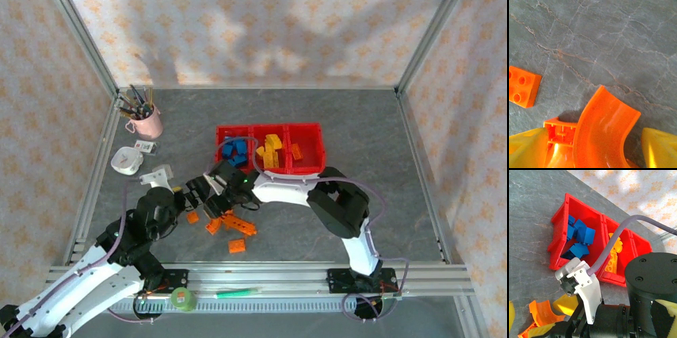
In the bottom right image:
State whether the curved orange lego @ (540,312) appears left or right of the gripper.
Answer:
I'm going with left.
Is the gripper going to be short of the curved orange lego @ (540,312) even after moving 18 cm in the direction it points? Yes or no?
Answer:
No.
